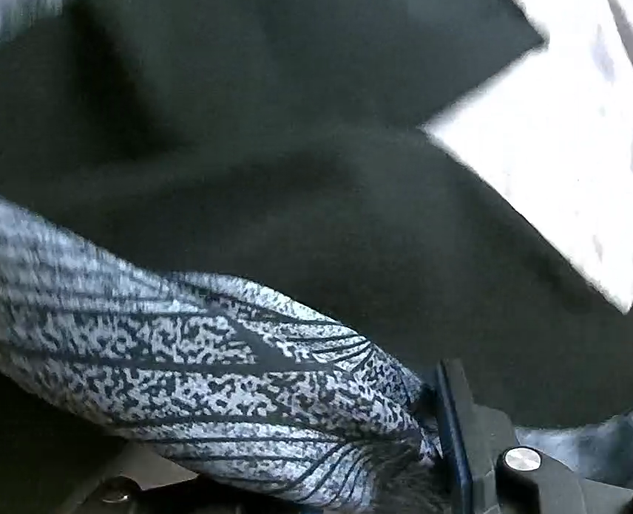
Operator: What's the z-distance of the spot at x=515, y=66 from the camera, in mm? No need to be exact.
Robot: 268
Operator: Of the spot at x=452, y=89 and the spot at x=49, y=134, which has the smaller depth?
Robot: spot at x=49, y=134
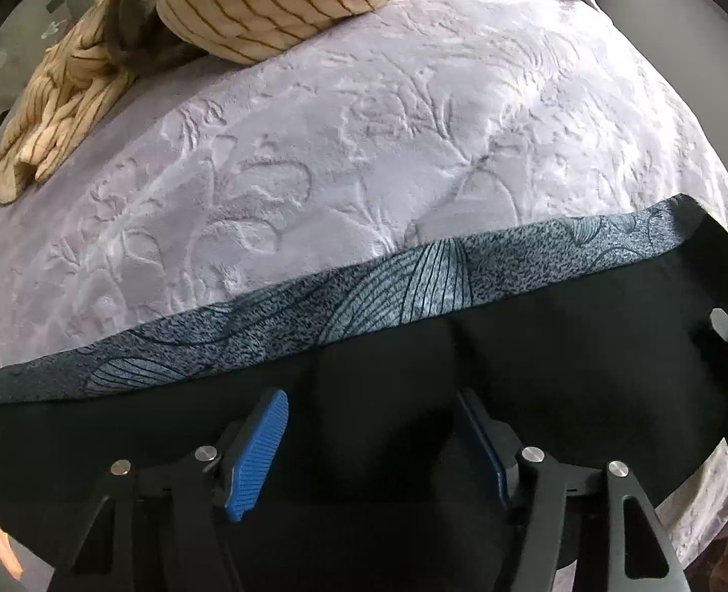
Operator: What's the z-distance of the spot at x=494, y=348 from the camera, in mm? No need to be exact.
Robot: 136
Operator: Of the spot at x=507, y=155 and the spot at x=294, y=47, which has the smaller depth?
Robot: spot at x=507, y=155
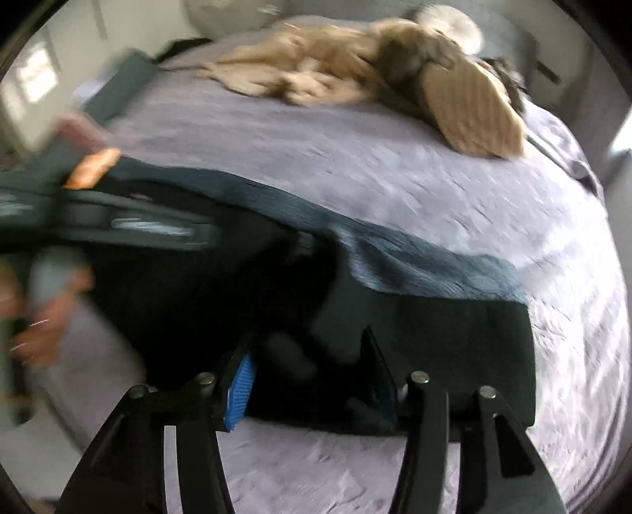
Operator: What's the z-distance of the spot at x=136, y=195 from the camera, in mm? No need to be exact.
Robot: 237
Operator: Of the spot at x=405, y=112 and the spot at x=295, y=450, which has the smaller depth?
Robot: spot at x=295, y=450
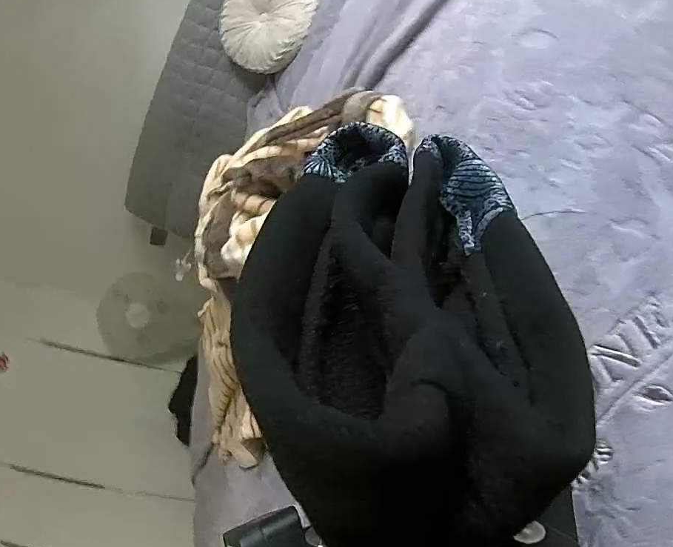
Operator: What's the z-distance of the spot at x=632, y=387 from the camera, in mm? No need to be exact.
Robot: 181
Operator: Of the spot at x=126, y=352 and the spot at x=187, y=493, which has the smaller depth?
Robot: spot at x=187, y=493
